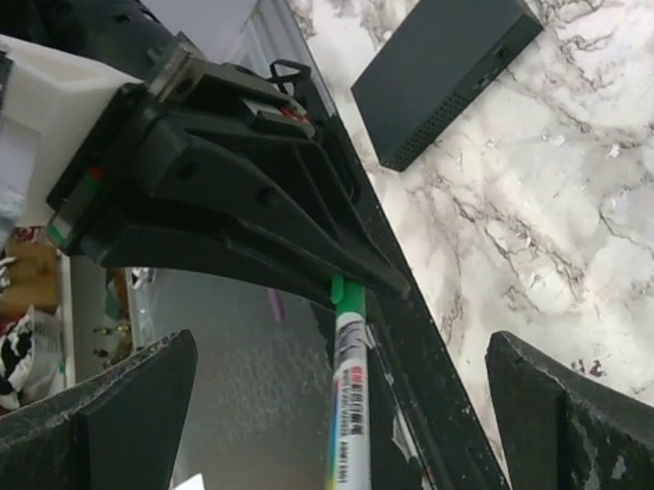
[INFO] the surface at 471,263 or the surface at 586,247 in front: The surface at 586,247.
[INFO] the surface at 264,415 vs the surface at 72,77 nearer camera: The surface at 72,77.
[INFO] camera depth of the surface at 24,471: 3.0 in.
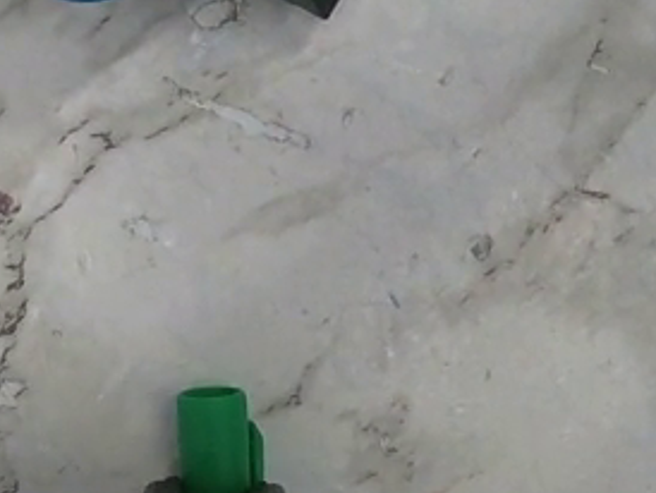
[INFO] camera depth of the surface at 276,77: 5.8 in.
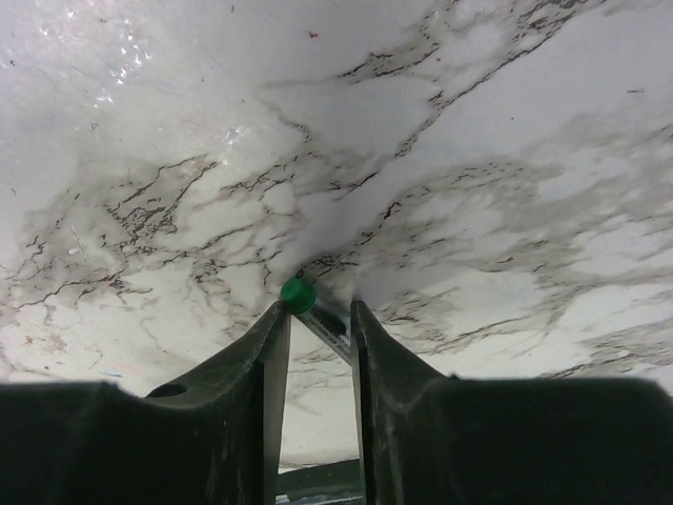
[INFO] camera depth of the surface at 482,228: 4.8 in.
